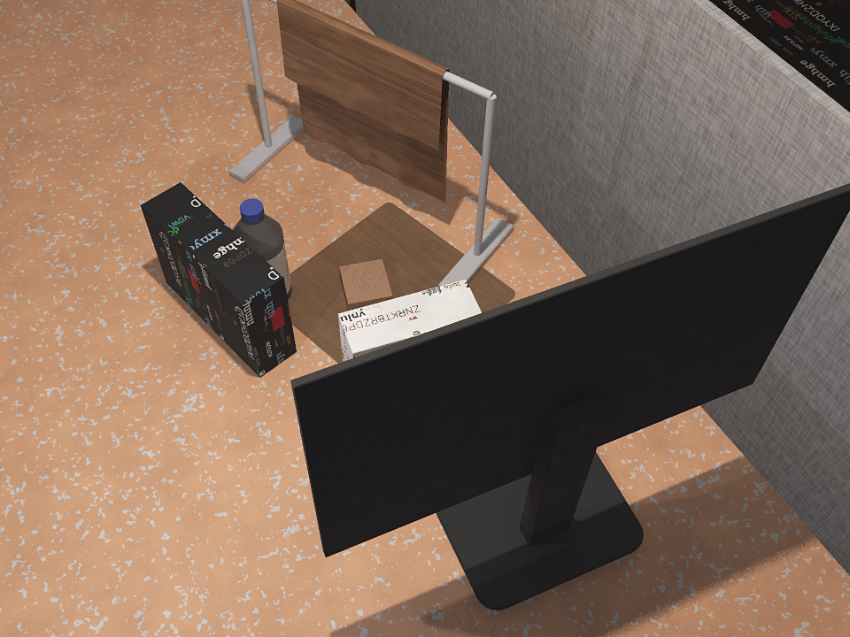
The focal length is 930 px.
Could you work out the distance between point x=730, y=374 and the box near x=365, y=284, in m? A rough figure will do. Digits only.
0.52
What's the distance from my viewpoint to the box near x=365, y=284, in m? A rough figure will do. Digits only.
1.31
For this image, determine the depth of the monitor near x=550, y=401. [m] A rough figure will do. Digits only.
0.88
